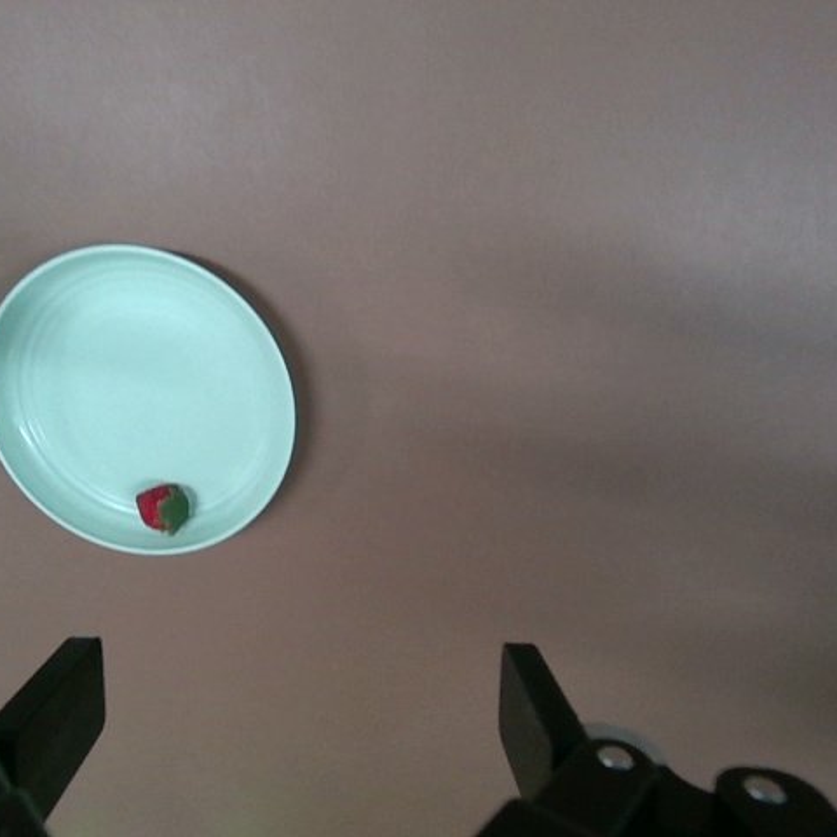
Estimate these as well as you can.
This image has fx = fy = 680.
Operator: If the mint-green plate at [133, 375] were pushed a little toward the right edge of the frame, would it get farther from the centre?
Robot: No.
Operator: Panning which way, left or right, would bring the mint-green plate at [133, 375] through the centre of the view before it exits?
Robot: Left.
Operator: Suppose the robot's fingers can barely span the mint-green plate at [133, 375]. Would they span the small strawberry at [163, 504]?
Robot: Yes.
